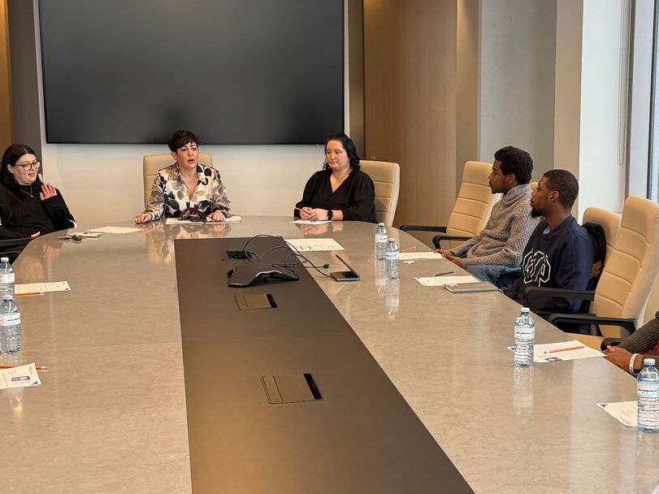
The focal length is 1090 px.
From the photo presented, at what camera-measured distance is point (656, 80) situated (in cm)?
724

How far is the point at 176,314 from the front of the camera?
3841mm

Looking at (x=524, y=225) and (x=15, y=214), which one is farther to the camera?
(x=15, y=214)

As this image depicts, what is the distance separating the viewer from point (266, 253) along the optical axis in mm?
5286

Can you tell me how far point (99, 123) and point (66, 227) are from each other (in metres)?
1.91

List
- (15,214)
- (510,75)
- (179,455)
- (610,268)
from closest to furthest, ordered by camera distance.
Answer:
1. (179,455)
2. (610,268)
3. (15,214)
4. (510,75)

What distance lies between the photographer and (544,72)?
8552 millimetres

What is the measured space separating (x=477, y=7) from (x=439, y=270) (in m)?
4.18

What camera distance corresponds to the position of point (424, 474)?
7.04 ft

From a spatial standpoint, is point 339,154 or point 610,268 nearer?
point 610,268

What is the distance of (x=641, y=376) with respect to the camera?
236cm

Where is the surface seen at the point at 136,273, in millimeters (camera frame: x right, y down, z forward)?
(-812, 117, 4795)

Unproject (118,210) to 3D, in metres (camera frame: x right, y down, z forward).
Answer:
(-1.70, -0.29, 9.23)

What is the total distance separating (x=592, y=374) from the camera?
114 inches

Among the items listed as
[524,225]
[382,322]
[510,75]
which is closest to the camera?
[382,322]

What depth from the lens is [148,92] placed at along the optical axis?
8947 millimetres

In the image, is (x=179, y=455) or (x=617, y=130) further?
(x=617, y=130)

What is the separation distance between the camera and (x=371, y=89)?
1103cm

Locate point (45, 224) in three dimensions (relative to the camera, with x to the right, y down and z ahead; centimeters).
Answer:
(-177, -13, 717)

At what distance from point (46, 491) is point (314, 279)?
2.47 metres

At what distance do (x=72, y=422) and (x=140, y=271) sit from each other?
2.30 meters

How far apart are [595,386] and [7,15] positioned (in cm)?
930

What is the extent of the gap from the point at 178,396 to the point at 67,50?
6515 mm
